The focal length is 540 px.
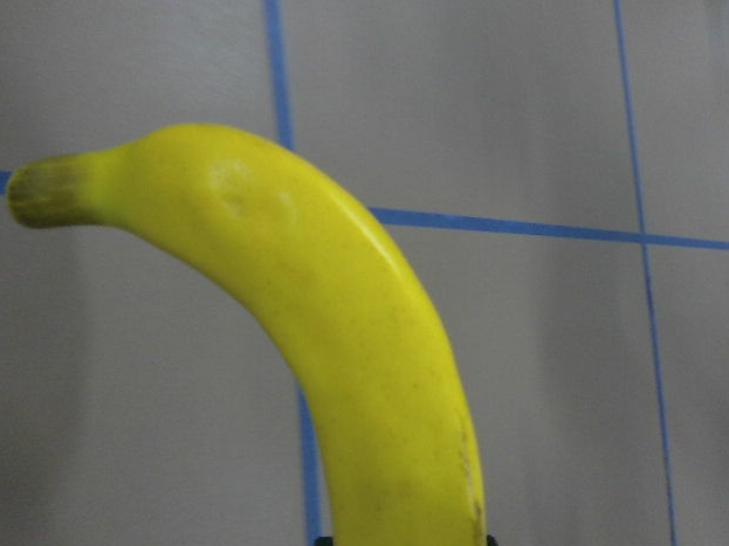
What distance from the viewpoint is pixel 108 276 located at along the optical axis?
24.6 centimetres

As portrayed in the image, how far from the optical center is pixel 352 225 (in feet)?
0.408

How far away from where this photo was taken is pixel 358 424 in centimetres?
11.3

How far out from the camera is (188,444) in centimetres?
26.0

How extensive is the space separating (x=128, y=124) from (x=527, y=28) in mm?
344

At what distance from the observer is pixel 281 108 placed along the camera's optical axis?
0.306 meters

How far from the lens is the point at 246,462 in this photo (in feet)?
0.907

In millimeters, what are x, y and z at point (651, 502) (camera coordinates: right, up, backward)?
(266, -213, -502)

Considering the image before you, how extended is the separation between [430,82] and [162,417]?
0.902 feet

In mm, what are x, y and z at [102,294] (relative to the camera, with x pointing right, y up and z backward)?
(-118, -9, -244)

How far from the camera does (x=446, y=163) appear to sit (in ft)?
1.250

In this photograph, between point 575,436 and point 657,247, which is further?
point 657,247

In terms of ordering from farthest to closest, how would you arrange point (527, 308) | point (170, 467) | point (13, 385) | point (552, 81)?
point (552, 81) > point (527, 308) > point (170, 467) > point (13, 385)

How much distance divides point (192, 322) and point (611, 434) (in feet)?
1.256

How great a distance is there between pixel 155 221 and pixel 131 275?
0.450 feet

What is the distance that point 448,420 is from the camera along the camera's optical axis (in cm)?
11.4

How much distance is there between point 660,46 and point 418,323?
63.4 centimetres

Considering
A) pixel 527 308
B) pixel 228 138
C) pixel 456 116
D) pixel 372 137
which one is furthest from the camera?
pixel 527 308

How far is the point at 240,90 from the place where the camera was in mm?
292

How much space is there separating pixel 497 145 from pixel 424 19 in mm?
107

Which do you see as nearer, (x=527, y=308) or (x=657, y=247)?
(x=527, y=308)

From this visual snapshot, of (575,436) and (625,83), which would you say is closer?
(575,436)

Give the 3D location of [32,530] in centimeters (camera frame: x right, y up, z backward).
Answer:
(-13.6, -10.5, -22.1)
